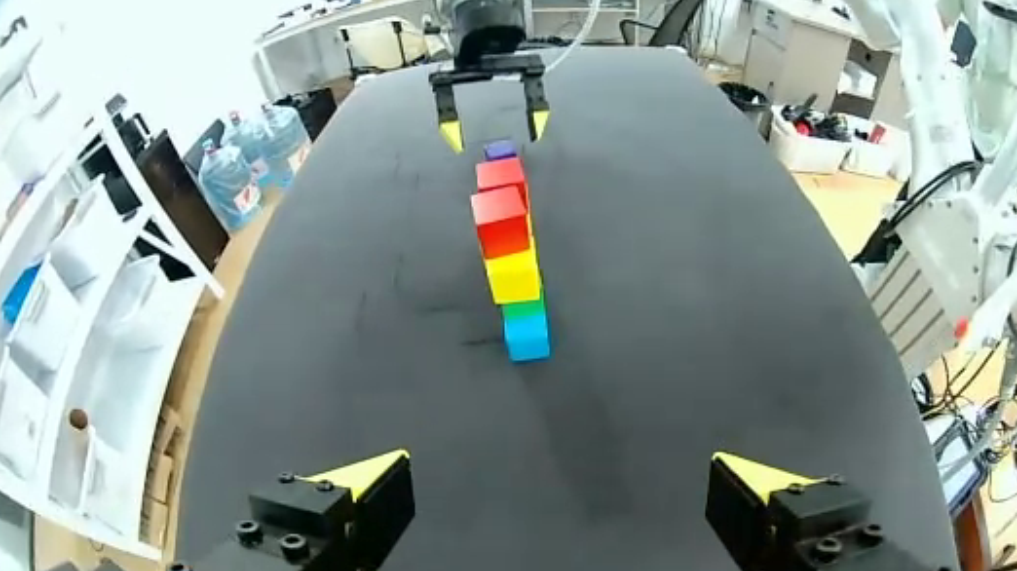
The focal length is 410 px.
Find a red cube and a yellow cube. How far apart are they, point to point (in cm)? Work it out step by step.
Red cube: pixel (497, 211), depth ≈ 23.5 cm
Yellow cube: pixel (511, 271), depth ≈ 24.7 cm
Offset in the image plane ≈ 3.6 cm
Depth offset = 24.7 − 23.5 = 1.2 cm
Distance = √(offset in the image plane² + depth offset²) = √(3.6² + 1.2²) = 3.8 cm
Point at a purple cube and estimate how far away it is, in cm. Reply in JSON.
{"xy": [503, 149], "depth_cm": 43.3}
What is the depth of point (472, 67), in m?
0.408
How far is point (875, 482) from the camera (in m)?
0.231
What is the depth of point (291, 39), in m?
2.087
